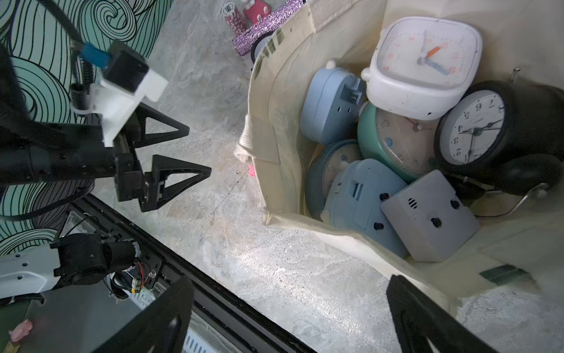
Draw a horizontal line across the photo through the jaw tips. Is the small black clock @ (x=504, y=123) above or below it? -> Above
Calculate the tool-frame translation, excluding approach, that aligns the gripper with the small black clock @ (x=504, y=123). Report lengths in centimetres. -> Right 16.7cm and up 5.3cm
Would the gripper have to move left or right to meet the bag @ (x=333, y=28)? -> Right
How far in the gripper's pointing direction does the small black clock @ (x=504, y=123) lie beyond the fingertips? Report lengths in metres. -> 0.092m
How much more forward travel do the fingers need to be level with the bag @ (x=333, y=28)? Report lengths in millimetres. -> 181mm
